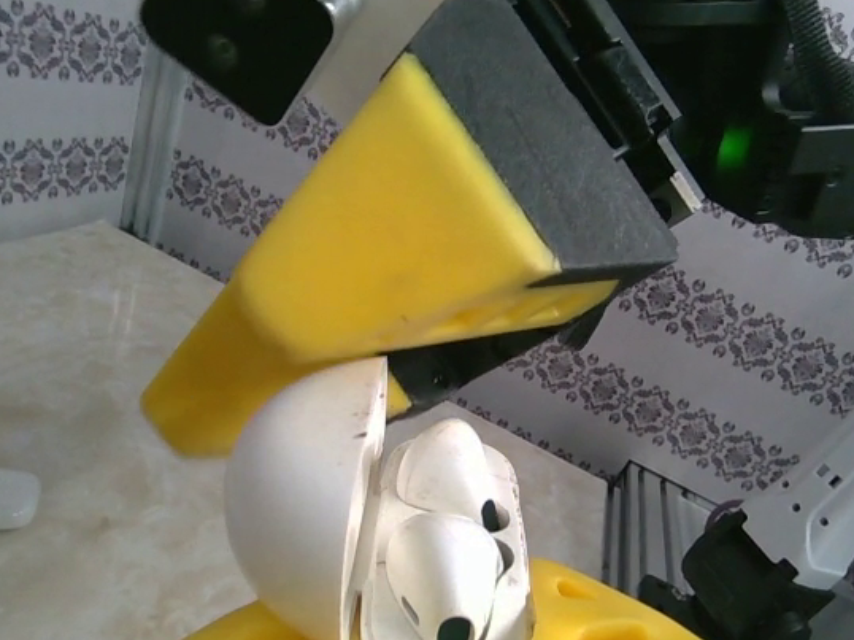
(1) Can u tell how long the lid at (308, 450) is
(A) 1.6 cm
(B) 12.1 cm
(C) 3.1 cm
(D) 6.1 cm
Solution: (C)
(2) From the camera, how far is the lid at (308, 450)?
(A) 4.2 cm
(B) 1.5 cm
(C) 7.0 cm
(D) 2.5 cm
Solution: (C)
